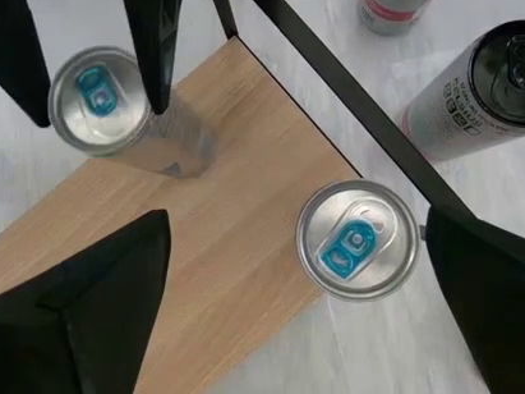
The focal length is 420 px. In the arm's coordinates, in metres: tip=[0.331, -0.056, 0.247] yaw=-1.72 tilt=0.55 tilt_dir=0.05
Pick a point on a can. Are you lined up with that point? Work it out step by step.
Can: at (357, 227)
Where the gripper would land: (302, 237)
Error right in the picture ≈ 0.023 m
Error up in the picture ≈ 0.004 m
Picture right, in the arm's axes = (cos(yaw), sin(yaw)) = (cos(-1.72), sin(-1.72)) = (-0.149, -0.989)
Picture up, in the arm's axes = (-sin(yaw), cos(yaw)) = (0.989, -0.149)
Move = error right * picture right + error up * picture up = 0.023 * (-0.149, -0.989) + 0.004 * (0.989, -0.149) = (0.001, -0.023) m
Goal = tip + move = (0.331, -0.056) + (0.001, -0.023) = (0.332, -0.079) m
Length of the move = sqrt(0.001^2 + (-0.023)^2) = 0.023 m
Lined up (within 0.02 m)? 0.023 >= 0.02, so no
